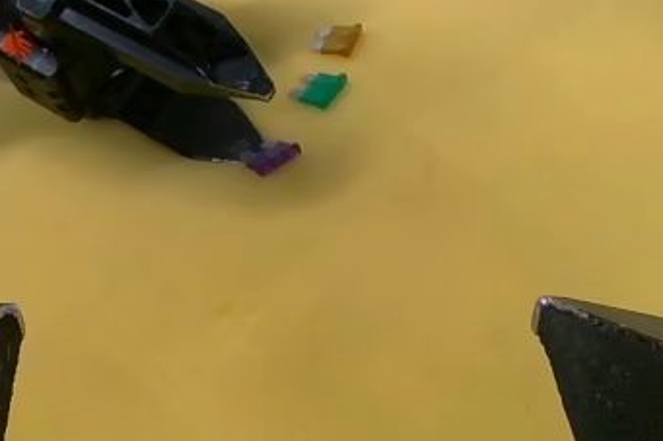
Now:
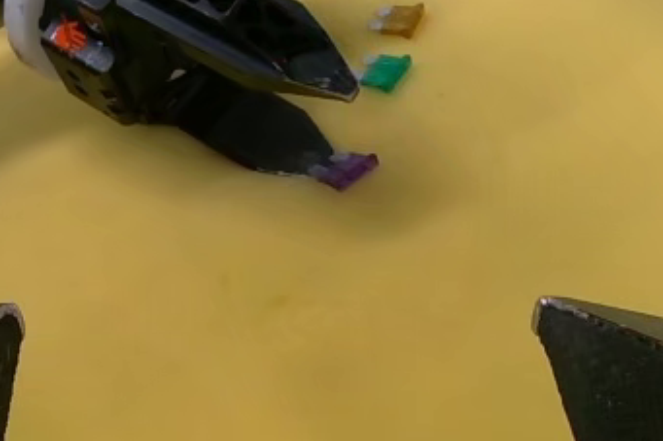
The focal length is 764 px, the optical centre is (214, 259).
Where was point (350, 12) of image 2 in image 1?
[291, 32]
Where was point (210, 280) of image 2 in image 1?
[158, 280]
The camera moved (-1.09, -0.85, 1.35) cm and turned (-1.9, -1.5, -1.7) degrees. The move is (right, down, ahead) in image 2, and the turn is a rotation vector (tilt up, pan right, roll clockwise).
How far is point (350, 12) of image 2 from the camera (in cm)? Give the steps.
Match in image 1: (291, 32)
Lens distortion: small
With the camera's turn undone = (291, 32) rotated by (1.9, 1.5, 1.7) degrees = (319, 6)
Shift in x = 319 − 350 = -31 px
Pixels from centre = 319 − 214 = 105 px
Depth = (focal length × move right − pixels from centre × move ahead) ÷ shift = (764 × (-1.09) − 105 × 1.35) ÷ (-31) = (-832.76 − 141.75) ÷ (-31) = -974.51 ÷ (-31) = 31.4 cm
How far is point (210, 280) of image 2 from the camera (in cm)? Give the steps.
Match in image 1: (158, 280)
Lens distortion: small
With the camera's turn undone = (158, 280) rotated by (1.9, 1.5, 1.7) degrees = (178, 253)
Shift in x = 178 − 210 = -32 px
Pixels from centre = 178 − 214 = -36 px
Depth = (focal length × move right − pixels from centre × move ahead) ÷ shift = (764 × (-1.09) − (-36) × 1.35) ÷ (-32) = (-832.76 − (-48.6)) ÷ (-32) = -784.16 ÷ (-32) = 24.5 cm
